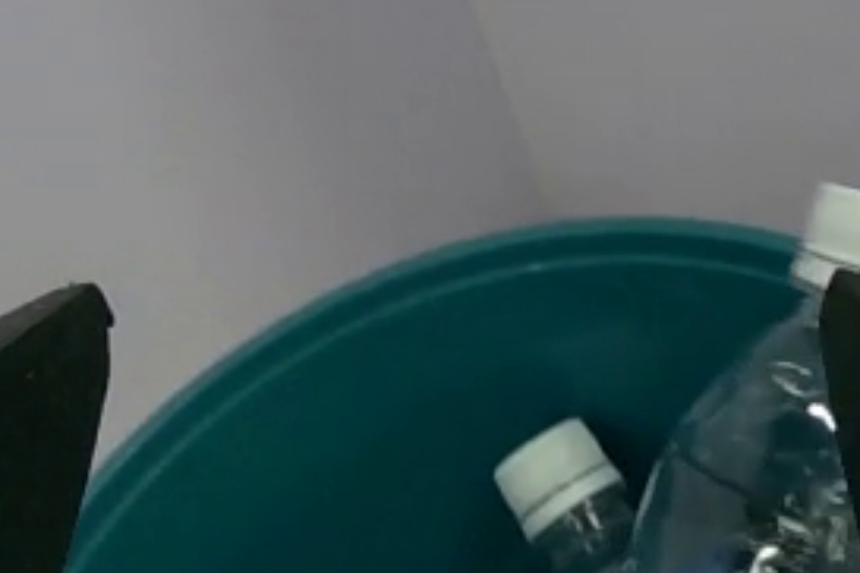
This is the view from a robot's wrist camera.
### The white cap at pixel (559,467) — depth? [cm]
Estimated at 33.6 centimeters.

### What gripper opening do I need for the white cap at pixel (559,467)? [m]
0.021 meters

